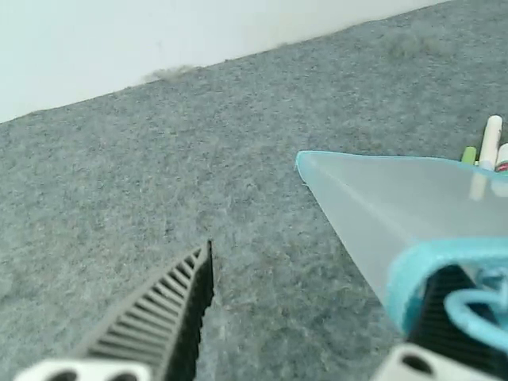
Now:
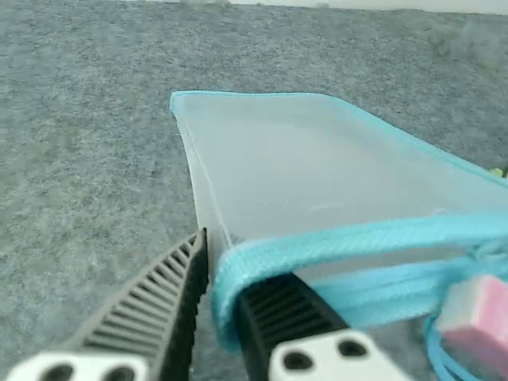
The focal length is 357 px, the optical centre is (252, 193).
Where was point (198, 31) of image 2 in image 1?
[180, 99]
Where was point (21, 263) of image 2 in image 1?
[76, 334]
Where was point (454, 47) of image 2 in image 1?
[407, 47]
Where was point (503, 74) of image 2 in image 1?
[461, 55]
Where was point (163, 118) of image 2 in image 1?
[167, 183]
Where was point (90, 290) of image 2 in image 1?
hidden
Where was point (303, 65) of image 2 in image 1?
[275, 102]
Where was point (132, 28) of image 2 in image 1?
[126, 113]
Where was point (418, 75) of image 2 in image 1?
[380, 80]
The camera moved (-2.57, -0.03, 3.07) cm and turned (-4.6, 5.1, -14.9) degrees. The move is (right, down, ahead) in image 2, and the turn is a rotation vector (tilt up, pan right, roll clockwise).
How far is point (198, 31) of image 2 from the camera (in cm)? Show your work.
Match in image 1: (180, 99)
Lens distortion: small
Without the rotation = (180, 99) rotated by (4.6, -5.1, 14.9) degrees = (176, 45)
Disparity in x = 176 - 198 = -22 px
Pixels from centre = 176 - 252 = -76 px
Depth = (focal length · move right - pixels from centre · move ahead) / disparity = (357 · (-2.57) - (-76) · 3.07) / (-22) = (-917.49 - (-233.32)) / (-22) = -684.17 / (-22) = 31.1 cm
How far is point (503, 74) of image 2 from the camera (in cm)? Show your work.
Match in image 1: (461, 55)
Lens distortion: small
Without the rotation = (461, 55) rotated by (4.6, -5.1, 14.9) degrees = (456, 83)
Disparity in x = 456 - 503 = -47 px
Pixels from centre = 456 - 252 = 204 px
Depth = (focal length · move right - pixels from centre · move ahead) / disparity = (357 · (-2.57) - 204 · 3.07) / (-47) = (-917.49 - 626.28) / (-47) = -1543.77 / (-47) = 32.8 cm
